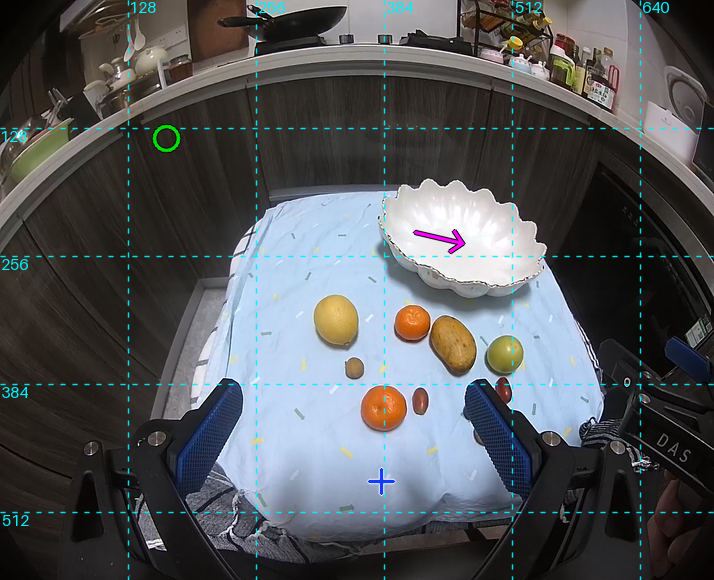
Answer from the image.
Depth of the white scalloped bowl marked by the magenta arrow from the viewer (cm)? 45.8 centimetres
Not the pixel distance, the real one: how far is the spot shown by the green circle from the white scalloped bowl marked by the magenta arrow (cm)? 79.6 centimetres
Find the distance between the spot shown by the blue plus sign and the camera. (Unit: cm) 23.5 centimetres
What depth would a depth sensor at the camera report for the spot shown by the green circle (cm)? 52.4 centimetres
